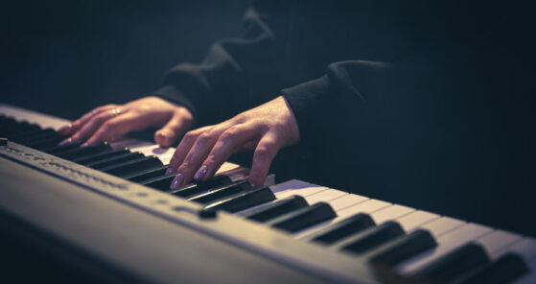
- What distance separates the white piano key near 444,247 from the camera (millimeters)?
= 702
- What distance separates the black piano key near 403,248 from the camera (millimeters)?
= 688
- How wide must the gripper open to fit around the white piano key near 444,247 (millimeters)?
= 19
